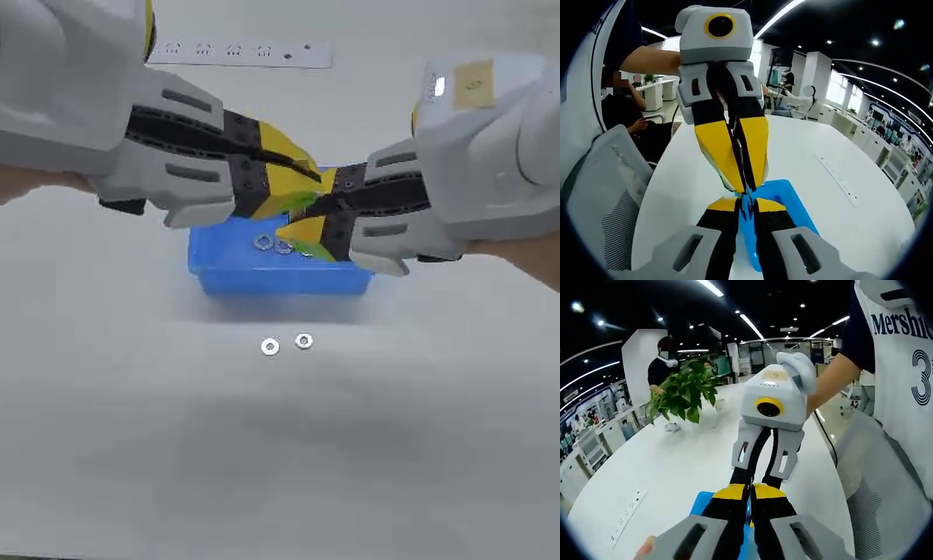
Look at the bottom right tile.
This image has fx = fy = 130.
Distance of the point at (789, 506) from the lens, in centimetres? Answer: 6.7 centimetres
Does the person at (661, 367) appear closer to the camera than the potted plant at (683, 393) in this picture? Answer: nope
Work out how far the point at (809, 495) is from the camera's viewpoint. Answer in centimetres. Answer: 25.1 centimetres
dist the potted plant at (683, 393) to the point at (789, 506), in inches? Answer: 21.1 inches
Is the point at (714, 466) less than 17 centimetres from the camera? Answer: nope
